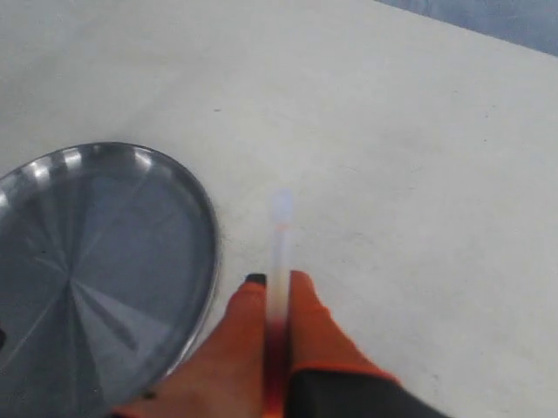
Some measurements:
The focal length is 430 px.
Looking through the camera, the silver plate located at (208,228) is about 357 mm away.
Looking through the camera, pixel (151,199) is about 386 mm away.
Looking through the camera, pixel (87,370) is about 314 mm away.
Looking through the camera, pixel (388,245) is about 335 mm away.
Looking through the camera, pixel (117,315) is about 334 mm away.
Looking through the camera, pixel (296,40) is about 488 mm away.
